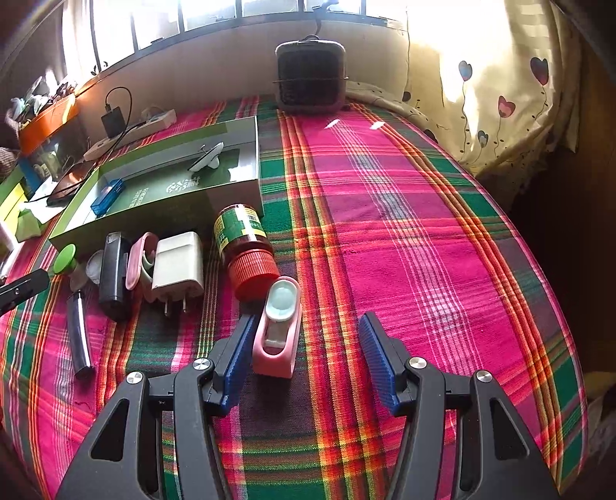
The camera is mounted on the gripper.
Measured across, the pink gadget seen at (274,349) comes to 1.9 cm.
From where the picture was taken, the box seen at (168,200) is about 14.9 cm away.
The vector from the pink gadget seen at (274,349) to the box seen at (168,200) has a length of 13.0 cm.
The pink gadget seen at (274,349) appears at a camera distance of 10.1 cm.
